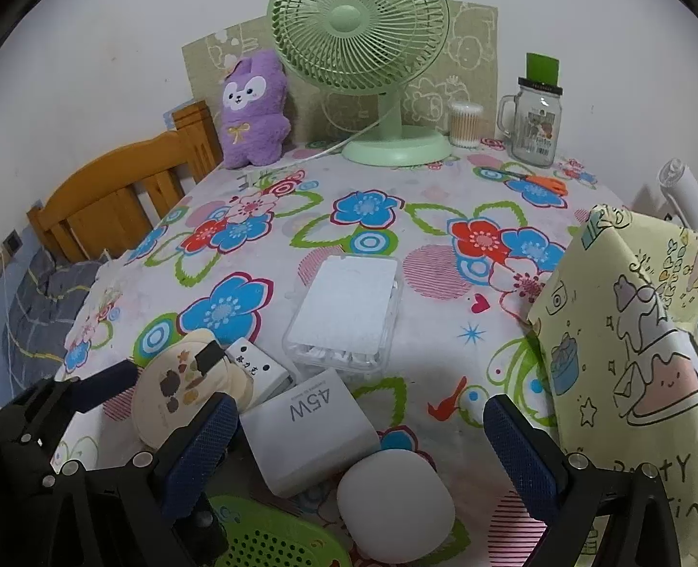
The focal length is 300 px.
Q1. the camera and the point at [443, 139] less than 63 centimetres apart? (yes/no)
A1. Yes

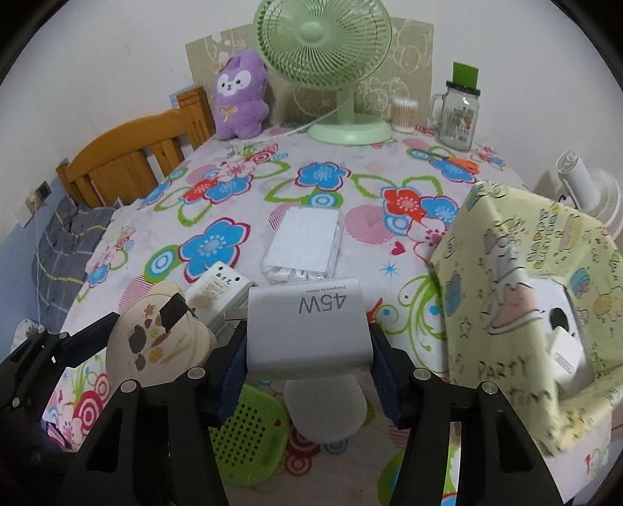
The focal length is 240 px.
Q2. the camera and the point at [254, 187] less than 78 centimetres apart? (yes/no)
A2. Yes

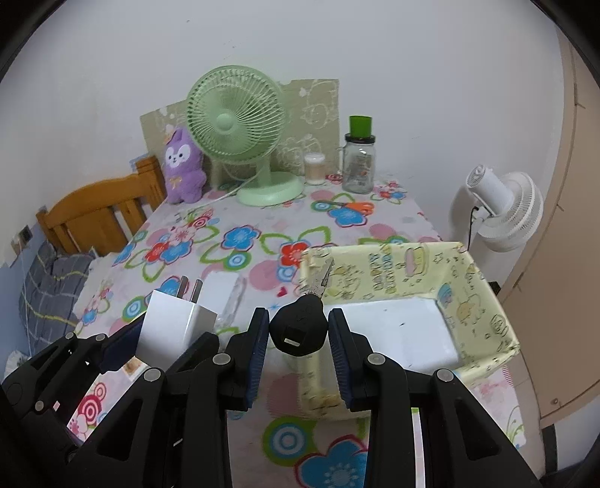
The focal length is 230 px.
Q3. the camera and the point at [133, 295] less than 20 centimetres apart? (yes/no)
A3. No

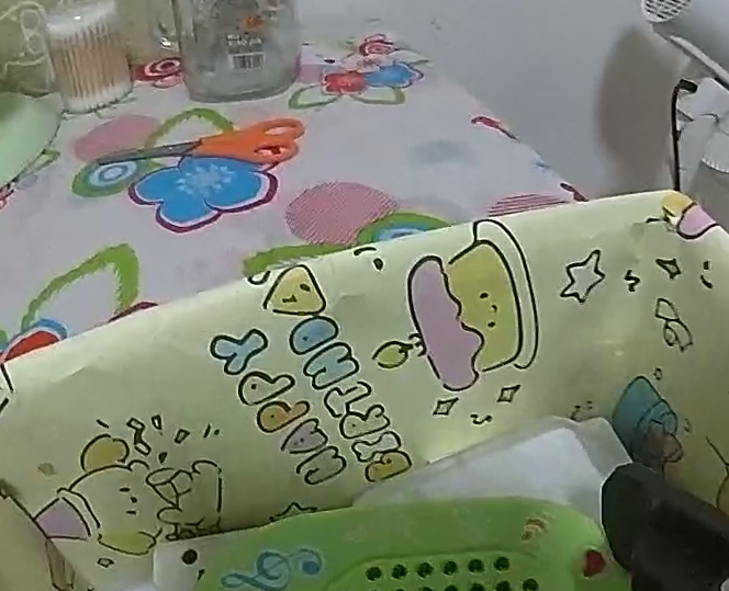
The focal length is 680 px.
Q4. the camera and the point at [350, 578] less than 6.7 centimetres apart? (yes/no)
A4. No

